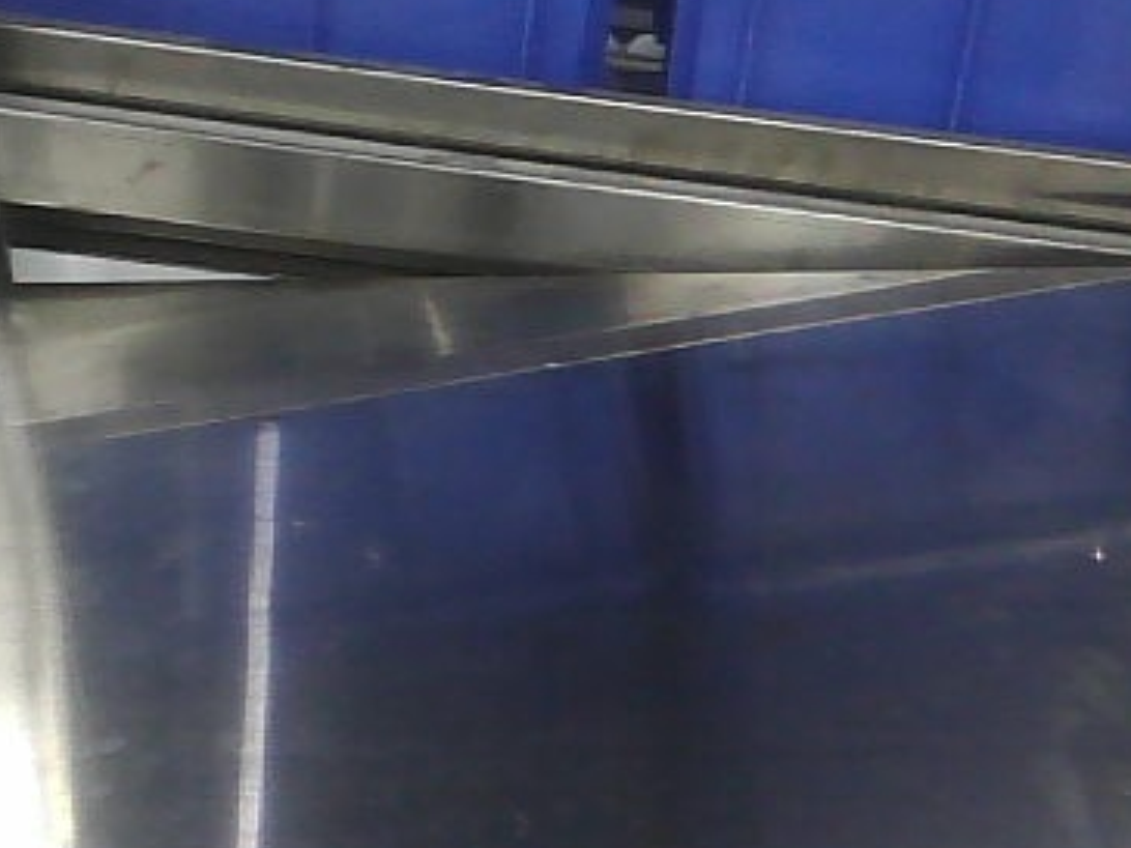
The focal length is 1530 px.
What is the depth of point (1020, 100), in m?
0.713
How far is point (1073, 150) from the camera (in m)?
0.717
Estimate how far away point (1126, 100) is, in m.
0.715
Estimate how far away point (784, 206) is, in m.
0.695
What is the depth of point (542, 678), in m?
0.363
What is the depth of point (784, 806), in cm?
31.3
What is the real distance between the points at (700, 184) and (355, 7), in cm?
18.7
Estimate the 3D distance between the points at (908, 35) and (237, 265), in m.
0.334
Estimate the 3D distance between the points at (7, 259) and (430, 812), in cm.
49.0
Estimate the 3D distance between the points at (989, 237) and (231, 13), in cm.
36.9
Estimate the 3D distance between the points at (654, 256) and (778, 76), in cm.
11.5
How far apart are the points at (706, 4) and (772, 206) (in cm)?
10.3
